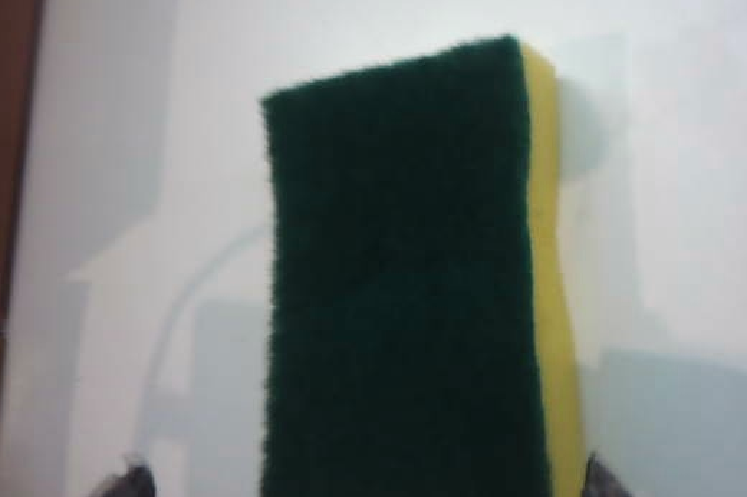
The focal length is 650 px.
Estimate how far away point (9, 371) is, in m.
0.254
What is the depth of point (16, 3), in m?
0.257
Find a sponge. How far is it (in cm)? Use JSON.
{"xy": [413, 303], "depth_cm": 14.7}
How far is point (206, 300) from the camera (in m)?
0.212
